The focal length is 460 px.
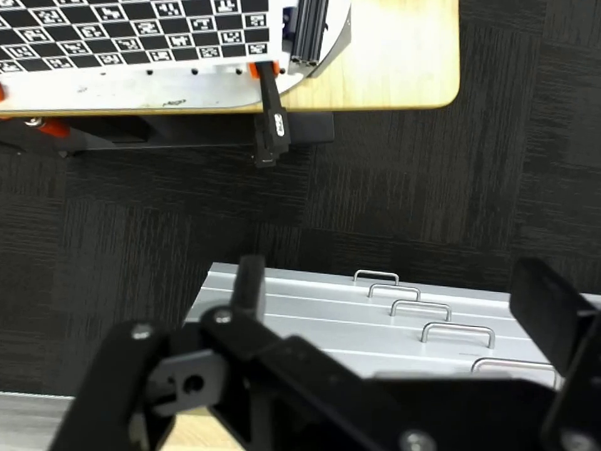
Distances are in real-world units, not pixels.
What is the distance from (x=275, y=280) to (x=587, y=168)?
3.333 feet

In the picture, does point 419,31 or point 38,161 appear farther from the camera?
point 38,161

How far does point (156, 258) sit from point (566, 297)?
1.18 m

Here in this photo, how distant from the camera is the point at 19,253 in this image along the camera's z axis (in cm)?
117.0

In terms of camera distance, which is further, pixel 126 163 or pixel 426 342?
pixel 126 163

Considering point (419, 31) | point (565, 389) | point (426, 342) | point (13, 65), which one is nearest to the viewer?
point (565, 389)

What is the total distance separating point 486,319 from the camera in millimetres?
826

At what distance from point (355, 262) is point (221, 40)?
97.1 cm

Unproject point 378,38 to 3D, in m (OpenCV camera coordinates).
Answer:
(0.077, -0.184, 0.453)

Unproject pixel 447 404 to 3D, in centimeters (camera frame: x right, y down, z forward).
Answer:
(2.8, 3.5, 8.8)

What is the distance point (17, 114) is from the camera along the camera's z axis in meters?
0.44

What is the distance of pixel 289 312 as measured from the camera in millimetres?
784

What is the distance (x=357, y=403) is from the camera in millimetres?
78

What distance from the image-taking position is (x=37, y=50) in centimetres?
35.7

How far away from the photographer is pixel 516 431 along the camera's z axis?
0.08 meters

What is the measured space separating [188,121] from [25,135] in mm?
617

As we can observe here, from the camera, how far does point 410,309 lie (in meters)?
0.83

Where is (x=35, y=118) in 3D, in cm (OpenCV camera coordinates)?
(-28.7, -11.6, 50.1)

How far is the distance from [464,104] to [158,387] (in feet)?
4.46

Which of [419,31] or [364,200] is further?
[364,200]

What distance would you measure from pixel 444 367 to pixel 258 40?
451 mm

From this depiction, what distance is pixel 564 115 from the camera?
4.418 ft

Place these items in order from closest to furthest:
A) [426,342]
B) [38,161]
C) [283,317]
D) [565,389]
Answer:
[565,389]
[426,342]
[283,317]
[38,161]
